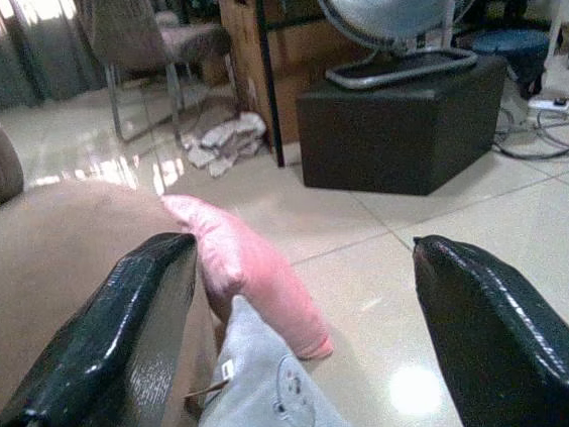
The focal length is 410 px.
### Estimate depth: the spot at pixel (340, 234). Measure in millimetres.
That's 1082 mm.

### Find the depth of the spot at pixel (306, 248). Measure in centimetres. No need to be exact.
It's about 105 cm away.

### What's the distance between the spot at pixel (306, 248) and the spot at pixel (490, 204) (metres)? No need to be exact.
My estimate is 0.51 m.

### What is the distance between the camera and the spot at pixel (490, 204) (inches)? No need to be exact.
Looks like 44 in.

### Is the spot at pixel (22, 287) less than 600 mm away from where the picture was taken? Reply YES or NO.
YES

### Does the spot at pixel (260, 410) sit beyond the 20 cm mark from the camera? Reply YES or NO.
YES

